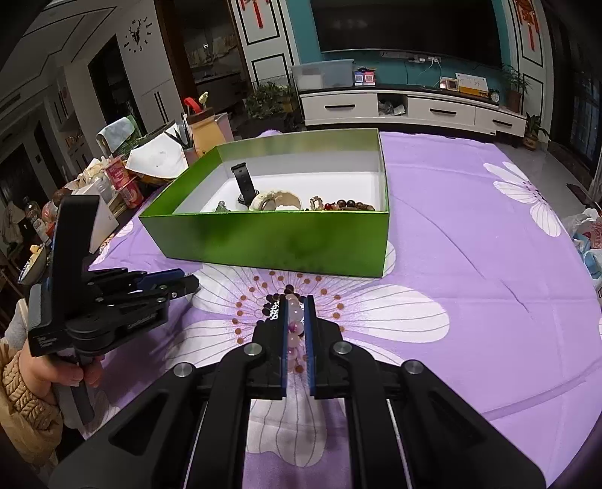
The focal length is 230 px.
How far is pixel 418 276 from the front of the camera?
194 millimetres

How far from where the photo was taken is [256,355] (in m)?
0.074

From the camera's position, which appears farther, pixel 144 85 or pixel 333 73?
pixel 144 85

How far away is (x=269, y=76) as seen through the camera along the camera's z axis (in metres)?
1.712

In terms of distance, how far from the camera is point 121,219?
429mm

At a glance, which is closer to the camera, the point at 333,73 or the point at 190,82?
the point at 333,73

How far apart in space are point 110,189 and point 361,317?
68.0cm

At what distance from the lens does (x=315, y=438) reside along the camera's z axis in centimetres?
11.5

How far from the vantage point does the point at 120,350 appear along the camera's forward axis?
184 mm

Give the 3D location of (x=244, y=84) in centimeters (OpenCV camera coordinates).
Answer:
(-90.5, -273.1, 317.6)

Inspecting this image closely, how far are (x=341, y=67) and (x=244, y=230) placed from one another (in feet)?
5.826

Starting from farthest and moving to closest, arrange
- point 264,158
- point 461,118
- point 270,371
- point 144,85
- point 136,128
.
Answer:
point 144,85
point 461,118
point 136,128
point 264,158
point 270,371

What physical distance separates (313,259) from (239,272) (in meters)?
0.085

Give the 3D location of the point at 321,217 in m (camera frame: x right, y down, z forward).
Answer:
(0.017, -0.020, 0.169)

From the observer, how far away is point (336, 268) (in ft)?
0.679

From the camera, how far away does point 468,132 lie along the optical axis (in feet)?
4.461

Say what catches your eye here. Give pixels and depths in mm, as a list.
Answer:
- white TV cabinet [410,107]: 1397 mm

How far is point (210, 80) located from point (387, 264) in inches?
141.28
